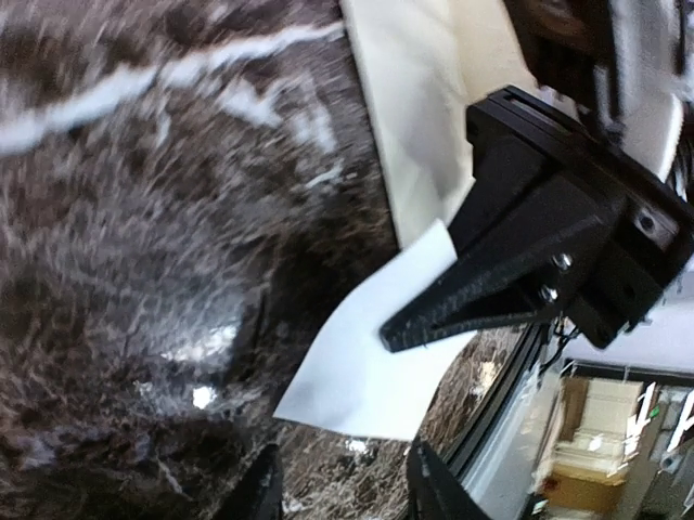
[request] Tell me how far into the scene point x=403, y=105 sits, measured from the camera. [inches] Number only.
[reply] 5.8
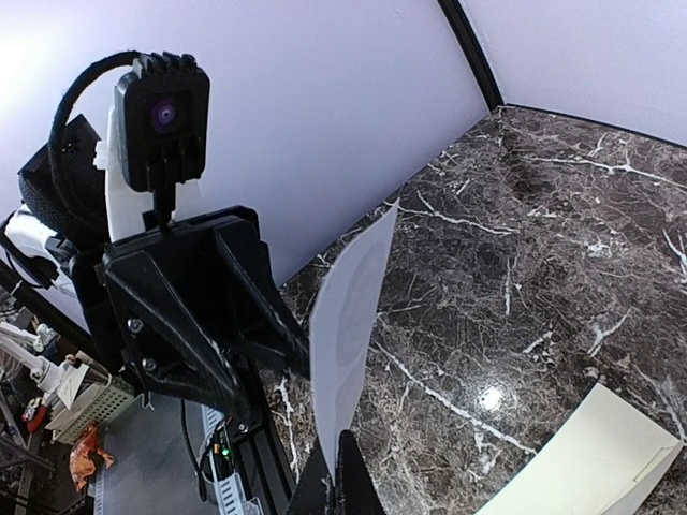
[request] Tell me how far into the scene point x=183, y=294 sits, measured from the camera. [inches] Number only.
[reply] 6.4
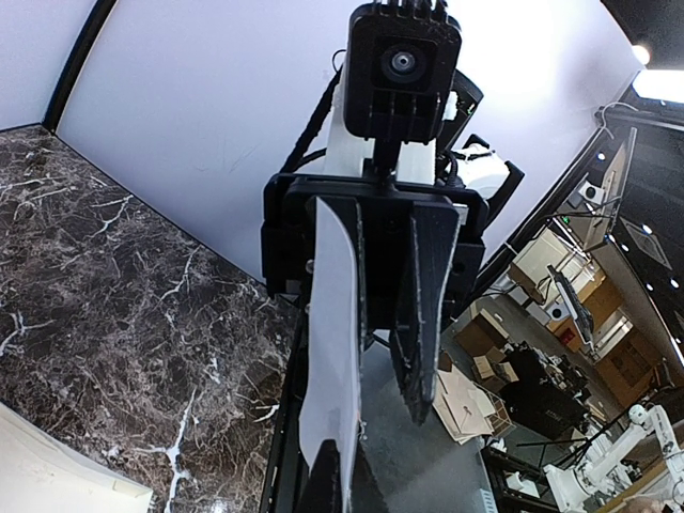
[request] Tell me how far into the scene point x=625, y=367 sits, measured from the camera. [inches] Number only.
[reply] 169.3
